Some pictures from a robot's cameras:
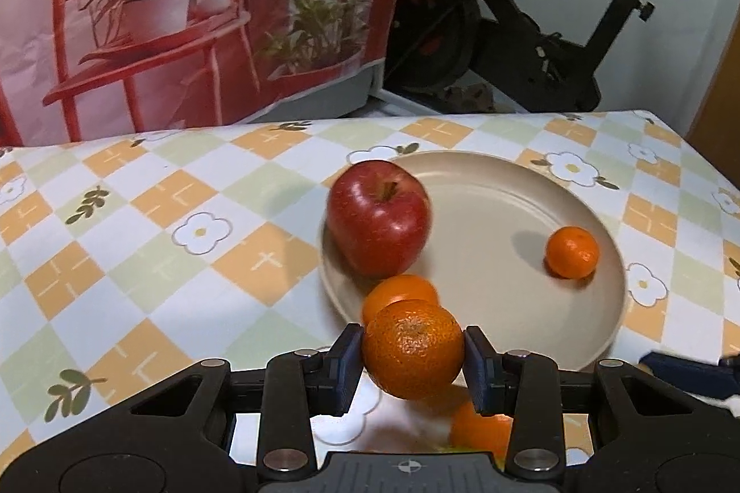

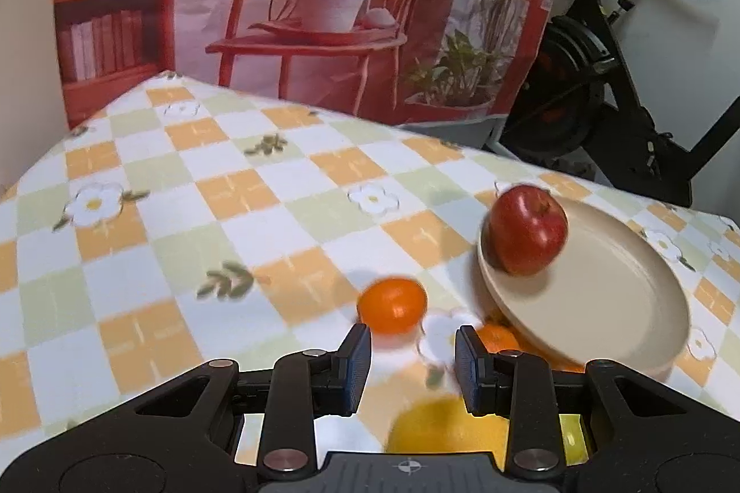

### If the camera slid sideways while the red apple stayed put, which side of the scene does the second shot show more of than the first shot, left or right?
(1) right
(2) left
(2) left

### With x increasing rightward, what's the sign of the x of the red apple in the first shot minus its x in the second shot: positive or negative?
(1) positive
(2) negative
(2) negative

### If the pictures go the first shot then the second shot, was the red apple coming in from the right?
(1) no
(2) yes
(1) no

